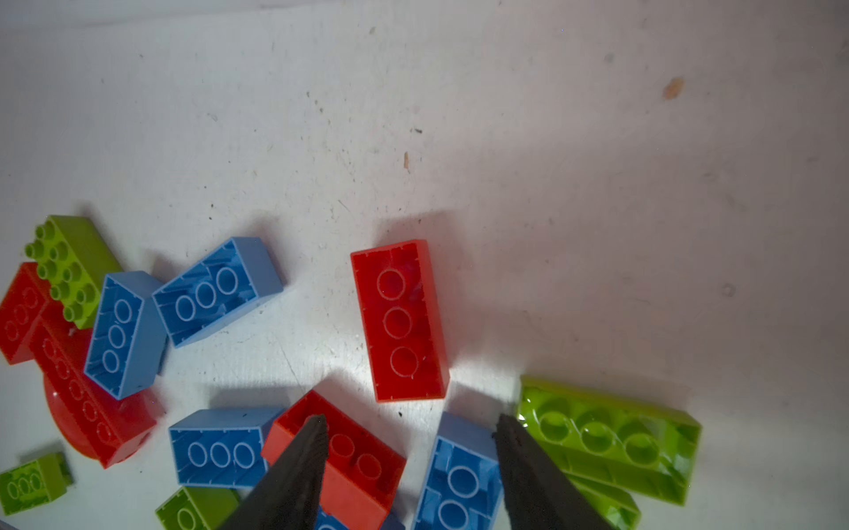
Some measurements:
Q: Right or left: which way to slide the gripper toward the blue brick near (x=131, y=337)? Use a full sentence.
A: In the photo, the blue brick near (x=131, y=337) is found to the left of the gripper.
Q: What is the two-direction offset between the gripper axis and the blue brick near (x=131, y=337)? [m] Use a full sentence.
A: The in-plane displacement from the gripper axis to the blue brick near (x=131, y=337) amounts to 0.163 m left and 0.029 m down.
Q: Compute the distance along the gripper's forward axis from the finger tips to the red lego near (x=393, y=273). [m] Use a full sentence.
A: Along where the gripper points, the separation between its tips and the red lego near (x=393, y=273) is 0.054 m.
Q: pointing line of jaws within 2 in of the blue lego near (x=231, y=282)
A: Nope.
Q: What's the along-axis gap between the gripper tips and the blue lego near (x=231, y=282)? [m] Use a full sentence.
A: The approach depth from the fingertips to the blue lego near (x=231, y=282) is about 0.076 m.
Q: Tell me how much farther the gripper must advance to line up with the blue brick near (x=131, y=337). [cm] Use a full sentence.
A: Projected onto the approach axis, the distance from the fingertips to the blue brick near (x=131, y=337) comes to 8.0 cm.
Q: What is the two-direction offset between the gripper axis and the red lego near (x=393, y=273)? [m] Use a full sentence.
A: To center the red lego near (x=393, y=273) on the tool axis, the gripper moves 0.005 m left and 0.024 m up.
